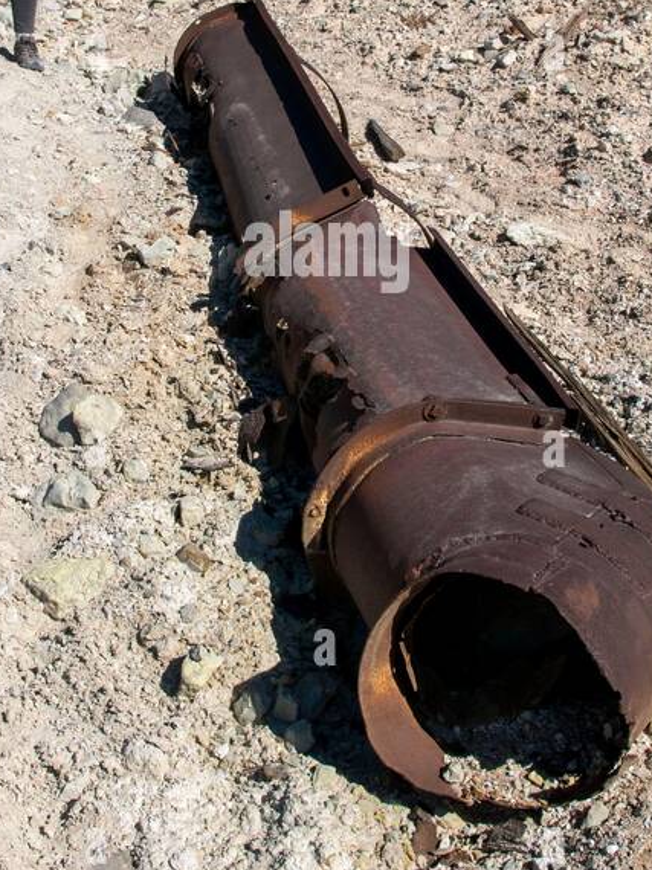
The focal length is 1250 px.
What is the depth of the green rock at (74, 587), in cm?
340.4
